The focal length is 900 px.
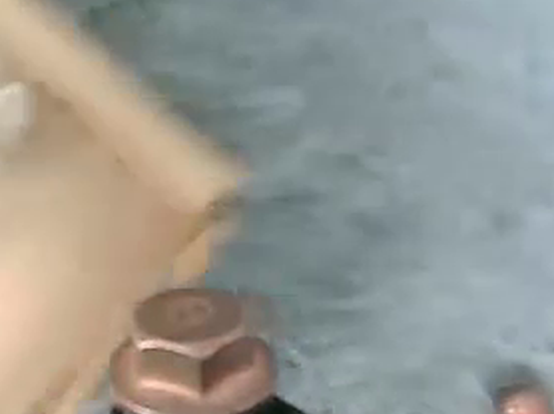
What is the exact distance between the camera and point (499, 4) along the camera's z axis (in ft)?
0.435

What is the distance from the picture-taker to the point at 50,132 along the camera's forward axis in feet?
0.472

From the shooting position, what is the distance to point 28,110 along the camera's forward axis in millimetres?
143

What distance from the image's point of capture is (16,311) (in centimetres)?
14.8

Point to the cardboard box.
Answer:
(32, 54)
